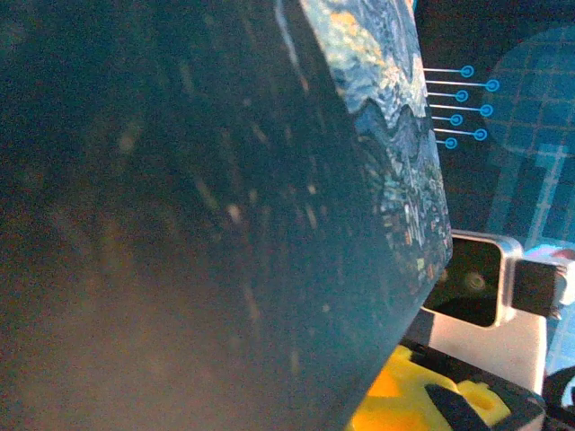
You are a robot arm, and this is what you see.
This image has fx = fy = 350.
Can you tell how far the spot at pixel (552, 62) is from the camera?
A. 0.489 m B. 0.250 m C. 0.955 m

A. 0.489 m

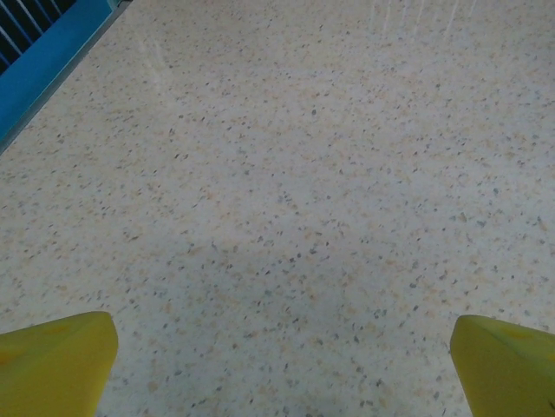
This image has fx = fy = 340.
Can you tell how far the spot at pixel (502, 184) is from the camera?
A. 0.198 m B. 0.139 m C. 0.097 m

A. 0.198 m

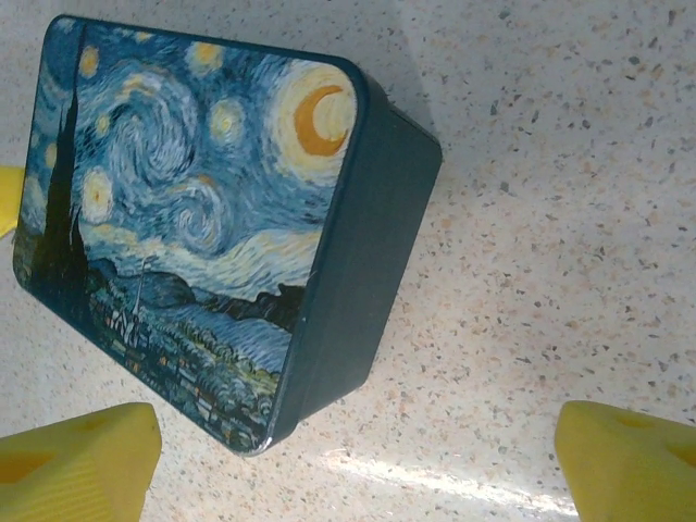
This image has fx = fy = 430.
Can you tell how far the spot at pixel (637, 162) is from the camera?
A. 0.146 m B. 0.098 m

A. 0.146 m

